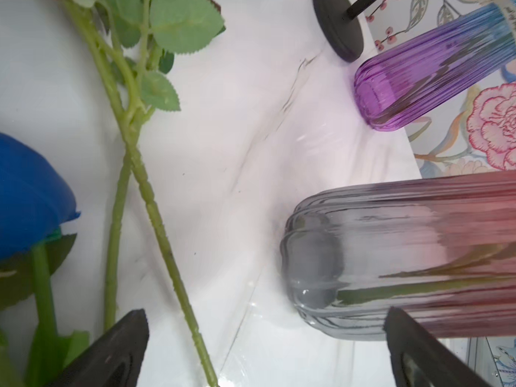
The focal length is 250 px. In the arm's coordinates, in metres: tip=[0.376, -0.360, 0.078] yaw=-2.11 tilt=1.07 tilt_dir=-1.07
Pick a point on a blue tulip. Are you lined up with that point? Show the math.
Blue tulip: at (2, 198)
Where the gripper would land if lowered straight down: (194, 315)
Error right in the picture ~ -0.083 m
Error up in the picture ~ 0.035 m
Picture right, in the arm's axes = (cos(yaw), sin(yaw)) = (cos(-2.11), sin(-2.11)) = (-0.513, -0.858)
Picture up, in the arm's axes = (-sin(yaw), cos(yaw)) = (0.858, -0.513)
Move = error right * picture right + error up * picture up = -0.083 * (-0.513, -0.858) + 0.035 * (0.858, -0.513) = (0.073, 0.053) m
New position = tip + move = (0.376, -0.360) + (0.073, 0.053) = (0.449, -0.307) m
Length of the move = sqrt(0.073**2 + 0.053**2) = 0.090 m
Lined up (within 0.02 m)? 0.090 >= 0.02, so no
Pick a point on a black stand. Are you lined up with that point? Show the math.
Black stand: at (336, 14)
Where the gripper would land if lowered straight down: (194, 315)
Error right in the picture ~ 0.161 m
Error up in the picture ~ 0.343 m
Picture right, in the arm's axes = (cos(yaw), sin(yaw)) = (cos(-2.11), sin(-2.11)) = (-0.513, -0.858)
Picture up, in the arm's axes = (-sin(yaw), cos(yaw)) = (0.858, -0.513)
Move = error right * picture right + error up * picture up = 0.161 * (-0.513, -0.858) + 0.343 * (0.858, -0.513) = (0.212, -0.314) m
New position = tip + move = (0.376, -0.360) + (0.212, -0.314) = (0.588, -0.674) m
Length of the move = sqrt(0.212**2 + (-0.314)**2) = 0.379 m
Lined up (within 0.02 m)? 0.379 >= 0.02, so no
